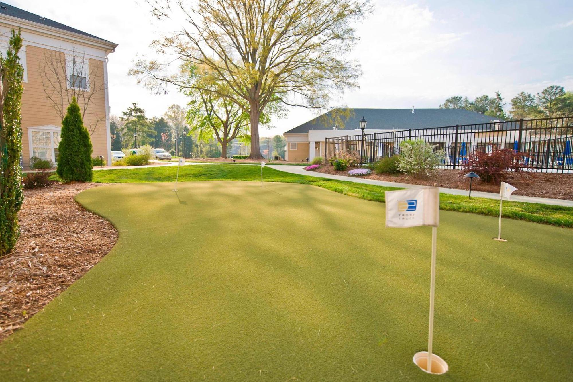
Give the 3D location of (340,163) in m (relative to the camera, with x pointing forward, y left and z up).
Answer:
(14.95, -2.80, 1.43)

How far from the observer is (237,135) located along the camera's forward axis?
38.0 metres

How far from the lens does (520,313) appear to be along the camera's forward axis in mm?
2174

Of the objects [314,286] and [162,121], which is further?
[162,121]

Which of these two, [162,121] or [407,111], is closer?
[407,111]

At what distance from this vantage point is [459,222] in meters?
4.92

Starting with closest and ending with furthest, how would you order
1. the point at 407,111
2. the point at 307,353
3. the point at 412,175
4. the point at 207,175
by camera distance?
the point at 307,353, the point at 412,175, the point at 207,175, the point at 407,111

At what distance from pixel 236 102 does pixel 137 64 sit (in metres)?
7.31

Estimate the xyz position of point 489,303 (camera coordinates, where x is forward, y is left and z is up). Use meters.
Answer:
(2.32, -1.63, -0.90)

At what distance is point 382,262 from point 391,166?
31.9 feet

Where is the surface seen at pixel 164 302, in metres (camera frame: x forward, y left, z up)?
(2.32, 0.98, -0.90)

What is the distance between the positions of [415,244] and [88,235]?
14.8ft

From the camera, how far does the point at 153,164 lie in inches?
714

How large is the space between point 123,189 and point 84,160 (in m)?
2.52

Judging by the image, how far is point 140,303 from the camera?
7.60 feet

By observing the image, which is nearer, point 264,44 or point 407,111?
point 264,44

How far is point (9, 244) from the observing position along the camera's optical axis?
127 inches

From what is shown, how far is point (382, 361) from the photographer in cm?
167

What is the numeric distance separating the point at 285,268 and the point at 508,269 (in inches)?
90.2

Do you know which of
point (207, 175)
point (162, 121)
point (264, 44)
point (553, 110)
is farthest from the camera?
point (162, 121)

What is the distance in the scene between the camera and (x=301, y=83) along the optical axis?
74.9ft

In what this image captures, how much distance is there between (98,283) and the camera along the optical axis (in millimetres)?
2652

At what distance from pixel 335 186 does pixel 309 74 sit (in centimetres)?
1571
